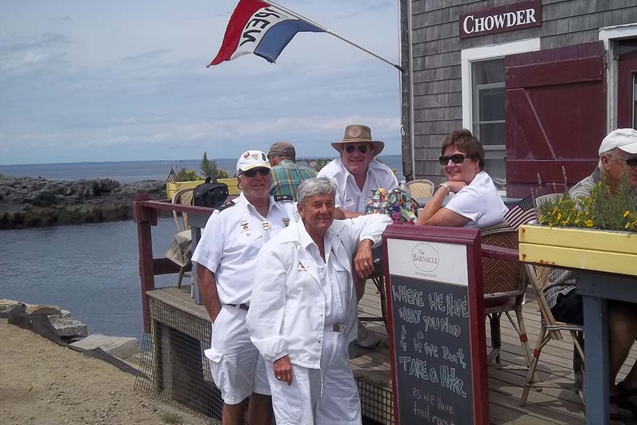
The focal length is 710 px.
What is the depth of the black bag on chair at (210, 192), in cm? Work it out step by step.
Opposite edges: (192, 192), (228, 192)
Actual size ~ 29.8 cm
Size in pixels = 228 - 192 = 36 px
Depth = focal length * actual size / size in pixels = 710 * 29.8 / 36 = 587.7 cm
